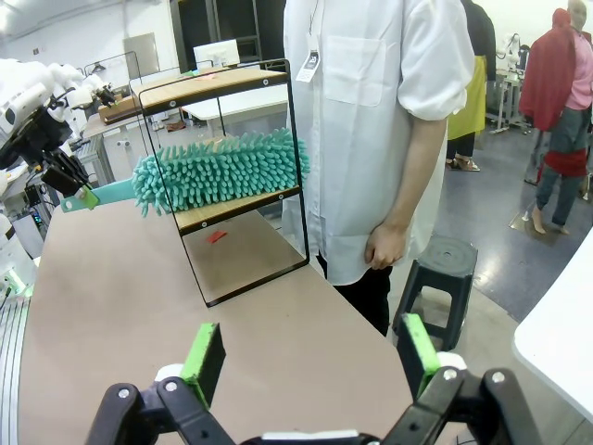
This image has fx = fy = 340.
Q: How far is the white shirt at (x=370, y=130) located from the black stool at (x=446, y=268), in centimeters?
A: approximately 80.2 centimetres
Q: please estimate depth for the duster at (x=219, y=172)
(in centimeters)
A: approximately 50.4 centimetres
Q: The shelf at (x=241, y=206) is how far from the camera, in centimeters?
A: approximately 49.8 centimetres
Q: Depth of the white shirt at (x=370, y=130) from the viewer, in centimeters?
A: approximately 60.6 centimetres
Q: Which is more close to camera, the black stool at (x=446, y=268) or the spot at (x=162, y=293)?
A: the spot at (x=162, y=293)
Q: Seen from the camera, which is farther off, the spot at (x=540, y=209) or the spot at (x=284, y=262)?
A: the spot at (x=540, y=209)
